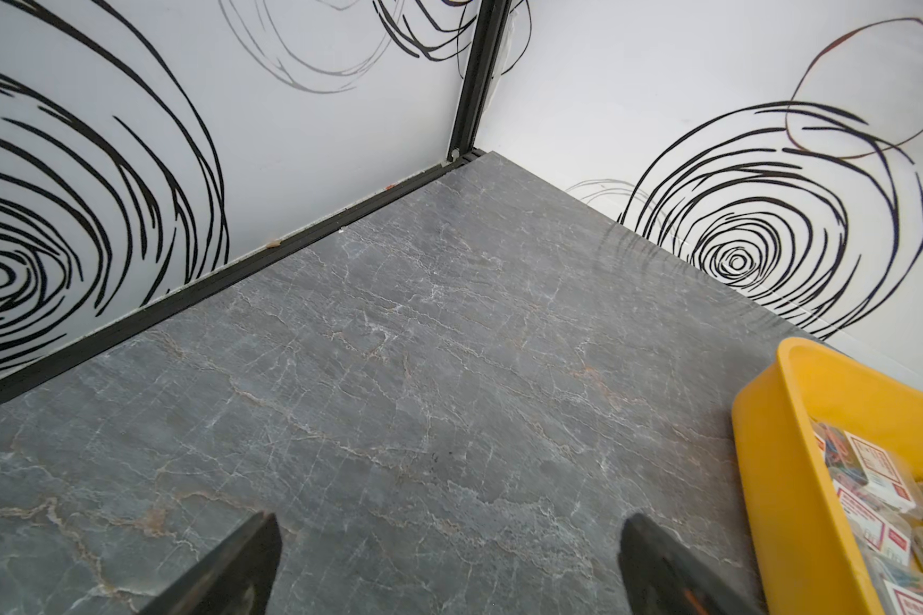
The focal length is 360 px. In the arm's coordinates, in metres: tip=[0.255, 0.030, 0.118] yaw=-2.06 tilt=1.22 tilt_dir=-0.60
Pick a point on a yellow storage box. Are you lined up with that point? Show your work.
Yellow storage box: pixel (771, 442)
Where the gripper would land, going straight down: (386, 592)
Error right in the image ≈ 0.252 m
Error up in the image ≈ 0.081 m
Image right, in the arm's axes = (cos(yaw), sin(yaw)) = (cos(-2.06), sin(-2.06)) = (-0.470, -0.883)
Image up, in the arm's axes = (-sin(yaw), cos(yaw)) = (0.883, -0.470)
Move = error right · image right + error up · image up = 0.252 · (-0.470, -0.883) + 0.081 · (0.883, -0.470) = (-0.047, -0.261) m
Target = tip + move = (0.255, 0.030) + (-0.047, -0.261) = (0.208, -0.231) m
Length of the move = √((-0.047)² + (-0.261)²) = 0.265 m
Lined up (within 0.02 m)? 0.265 ≥ 0.02, so no
